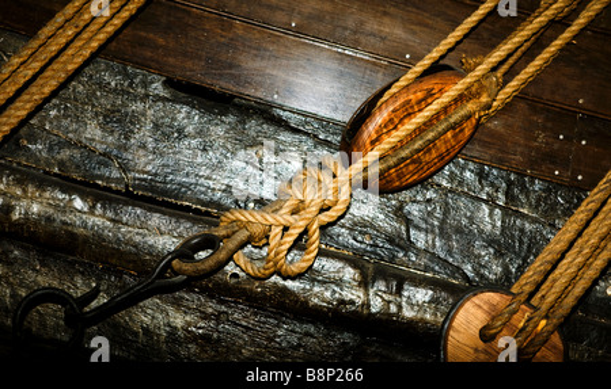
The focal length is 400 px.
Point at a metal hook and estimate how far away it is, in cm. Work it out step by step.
Position in the image: (118, 301)
Endpoints: (12, 334), (219, 244)
Size in pixels = √((219 - 12)² + (334 - 244)²) = 226 px
Real size ≈ 30.8 cm
Depth = focal length × real size / size in pixels = 400 × 30.8 / 226 = 54.5 cm
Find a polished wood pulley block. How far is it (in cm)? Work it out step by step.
Position in the image: (399, 115)
Endpoints: (350, 161), (465, 94)
Size in pixels = √((465 - 350)² + (161 - 94)²) = 133 px
Real size ≈ 21.4 cm
Depth = focal length × real size / size in pixels = 400 × 21.4 / 133 = 64.4 cm
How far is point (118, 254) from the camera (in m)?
0.639
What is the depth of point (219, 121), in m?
0.719
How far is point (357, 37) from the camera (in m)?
0.744
